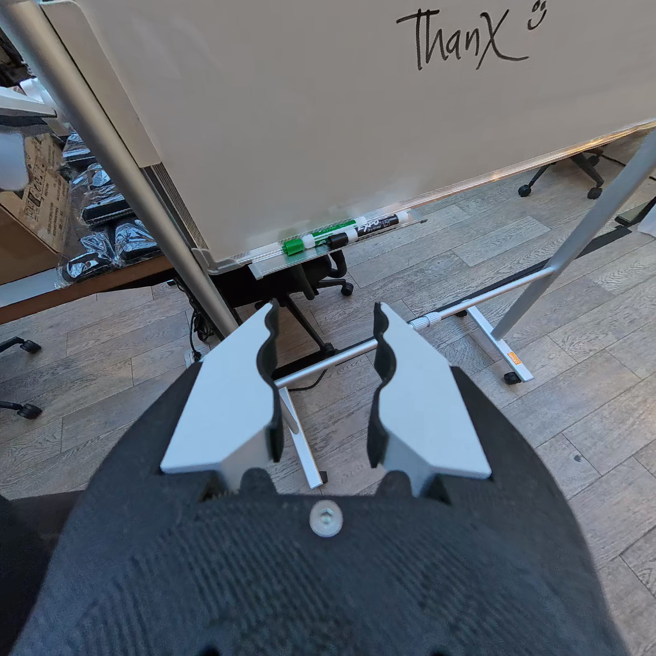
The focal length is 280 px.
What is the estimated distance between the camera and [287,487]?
3.351 feet

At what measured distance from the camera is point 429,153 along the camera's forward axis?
0.365 m

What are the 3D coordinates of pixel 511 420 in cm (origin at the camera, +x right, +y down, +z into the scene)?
(72.9, 36.8, 109.1)

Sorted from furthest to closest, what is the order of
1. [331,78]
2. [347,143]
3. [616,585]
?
1. [616,585]
2. [347,143]
3. [331,78]

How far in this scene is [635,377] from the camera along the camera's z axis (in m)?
1.145

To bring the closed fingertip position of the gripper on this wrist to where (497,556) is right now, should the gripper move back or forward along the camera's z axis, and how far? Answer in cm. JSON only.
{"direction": "back", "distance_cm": 10.7}

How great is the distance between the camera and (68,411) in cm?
123.6

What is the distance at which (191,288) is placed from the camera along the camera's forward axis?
36.5 centimetres

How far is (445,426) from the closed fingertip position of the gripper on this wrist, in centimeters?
9.6

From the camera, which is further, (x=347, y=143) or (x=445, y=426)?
(x=347, y=143)

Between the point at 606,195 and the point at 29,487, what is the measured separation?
211.9 cm

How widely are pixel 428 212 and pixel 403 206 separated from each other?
161.4cm

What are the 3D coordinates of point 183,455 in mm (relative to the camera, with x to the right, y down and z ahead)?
(-34, 30, 64)

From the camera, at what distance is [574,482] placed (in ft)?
3.168

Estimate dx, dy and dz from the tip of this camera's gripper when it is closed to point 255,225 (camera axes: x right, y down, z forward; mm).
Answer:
(-91, -114, 192)

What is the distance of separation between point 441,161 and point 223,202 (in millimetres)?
298

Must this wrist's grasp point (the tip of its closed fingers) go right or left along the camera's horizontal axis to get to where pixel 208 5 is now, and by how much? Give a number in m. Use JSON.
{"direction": "left", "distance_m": 0.086}

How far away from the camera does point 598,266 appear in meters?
1.472

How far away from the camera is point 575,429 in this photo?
1.058 m

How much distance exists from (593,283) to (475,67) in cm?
163.6

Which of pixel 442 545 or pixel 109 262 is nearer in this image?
pixel 442 545

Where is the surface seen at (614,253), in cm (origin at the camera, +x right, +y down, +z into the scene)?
(157.9, -41.3, 151.5)

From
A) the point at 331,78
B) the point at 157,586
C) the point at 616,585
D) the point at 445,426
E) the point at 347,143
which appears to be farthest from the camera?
the point at 616,585

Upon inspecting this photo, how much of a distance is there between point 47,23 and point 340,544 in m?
0.317

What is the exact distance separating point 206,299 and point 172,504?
0.365 meters

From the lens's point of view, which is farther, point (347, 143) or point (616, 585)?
point (616, 585)

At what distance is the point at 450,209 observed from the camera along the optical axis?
5.971 feet
